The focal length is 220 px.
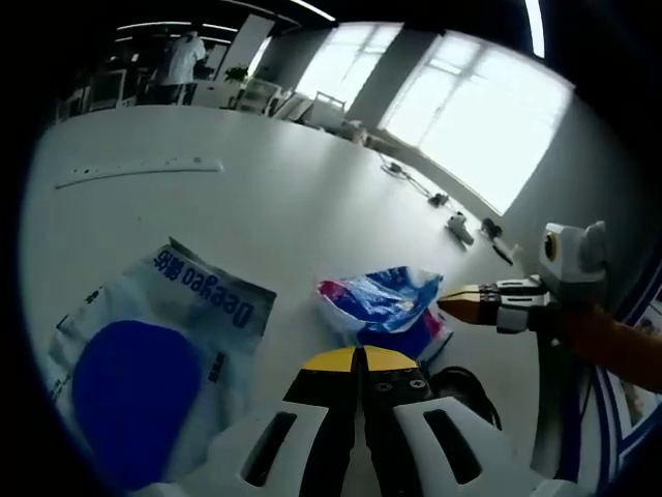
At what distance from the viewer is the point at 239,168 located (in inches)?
11.46

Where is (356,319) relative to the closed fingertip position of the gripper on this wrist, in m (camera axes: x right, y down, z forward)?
(0.005, -0.006, 0.024)

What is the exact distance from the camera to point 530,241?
150.9cm

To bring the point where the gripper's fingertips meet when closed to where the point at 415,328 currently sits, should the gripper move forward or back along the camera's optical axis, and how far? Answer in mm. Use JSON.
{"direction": "forward", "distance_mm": 46}

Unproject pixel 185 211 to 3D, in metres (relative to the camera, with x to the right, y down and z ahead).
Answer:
(-0.172, -0.044, 0.173)

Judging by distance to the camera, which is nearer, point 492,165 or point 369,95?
point 492,165

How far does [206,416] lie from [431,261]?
1.214ft

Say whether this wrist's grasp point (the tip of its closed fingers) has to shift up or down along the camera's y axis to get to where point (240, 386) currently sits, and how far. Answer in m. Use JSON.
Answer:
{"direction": "down", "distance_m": 0.021}

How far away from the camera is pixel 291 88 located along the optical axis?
325.2 centimetres

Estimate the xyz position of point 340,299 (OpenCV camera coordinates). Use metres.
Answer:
(-0.009, 0.033, 0.163)

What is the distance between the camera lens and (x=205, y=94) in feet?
5.27

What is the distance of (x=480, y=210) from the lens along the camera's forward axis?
1.79 m

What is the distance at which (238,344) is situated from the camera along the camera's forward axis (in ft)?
0.36

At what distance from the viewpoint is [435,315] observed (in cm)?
23.9

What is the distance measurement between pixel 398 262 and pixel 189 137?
45.6 cm

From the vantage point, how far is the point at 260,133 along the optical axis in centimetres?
48.7

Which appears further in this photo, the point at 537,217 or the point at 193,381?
the point at 537,217

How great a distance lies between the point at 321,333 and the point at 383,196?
0.42 metres

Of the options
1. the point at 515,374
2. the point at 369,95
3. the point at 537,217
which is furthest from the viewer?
the point at 369,95

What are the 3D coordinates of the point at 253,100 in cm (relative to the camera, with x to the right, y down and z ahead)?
(-130.6, -202.1, 213.7)

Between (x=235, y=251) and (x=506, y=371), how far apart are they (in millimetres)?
372

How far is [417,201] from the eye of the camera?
679 mm

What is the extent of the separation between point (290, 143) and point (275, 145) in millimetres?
75

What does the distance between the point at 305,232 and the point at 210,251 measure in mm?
114

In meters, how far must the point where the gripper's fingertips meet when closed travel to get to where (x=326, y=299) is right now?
0.04

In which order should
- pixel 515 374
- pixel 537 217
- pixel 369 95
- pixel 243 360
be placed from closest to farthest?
pixel 243 360 < pixel 515 374 < pixel 537 217 < pixel 369 95

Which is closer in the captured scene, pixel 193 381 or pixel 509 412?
pixel 193 381
